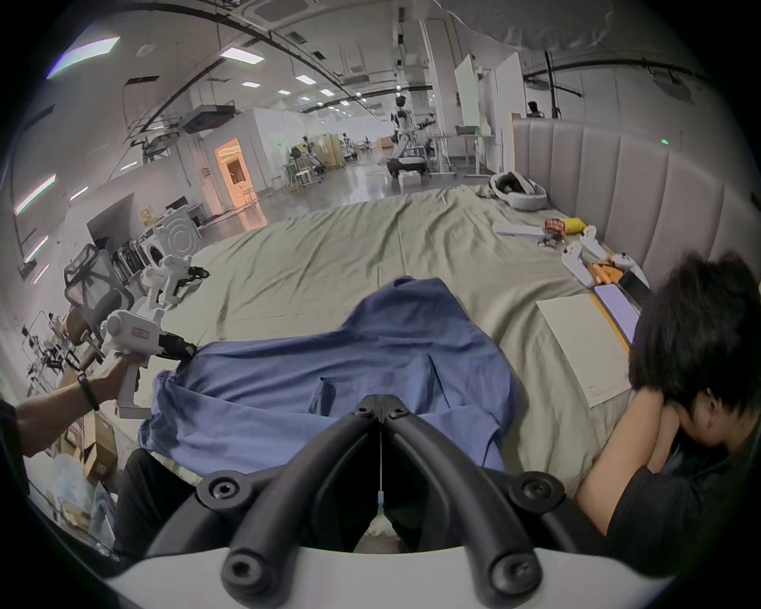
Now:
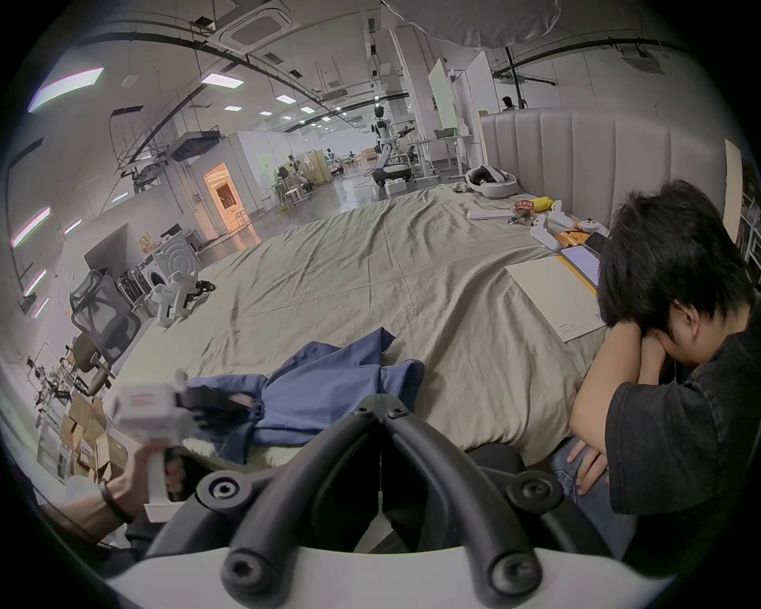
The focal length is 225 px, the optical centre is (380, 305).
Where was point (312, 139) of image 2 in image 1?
[329, 122]
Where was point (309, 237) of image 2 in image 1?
[314, 228]
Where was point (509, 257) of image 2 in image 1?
[540, 290]
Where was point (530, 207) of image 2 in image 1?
[561, 228]
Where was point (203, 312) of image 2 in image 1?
[191, 306]
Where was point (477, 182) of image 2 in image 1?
[502, 189]
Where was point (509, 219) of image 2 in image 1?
[539, 240]
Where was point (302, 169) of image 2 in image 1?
[315, 151]
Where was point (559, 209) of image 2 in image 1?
[592, 236]
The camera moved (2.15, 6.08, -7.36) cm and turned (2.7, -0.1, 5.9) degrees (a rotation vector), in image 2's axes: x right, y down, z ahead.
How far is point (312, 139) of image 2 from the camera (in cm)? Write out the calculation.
In image 1: (329, 122)
Lens distortion: too large to triangulate
Depth by eye ≈ 588.0 cm
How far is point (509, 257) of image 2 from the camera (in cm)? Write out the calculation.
In image 1: (540, 290)
Lens distortion: too large to triangulate
Depth by eye ≈ 44.0 cm
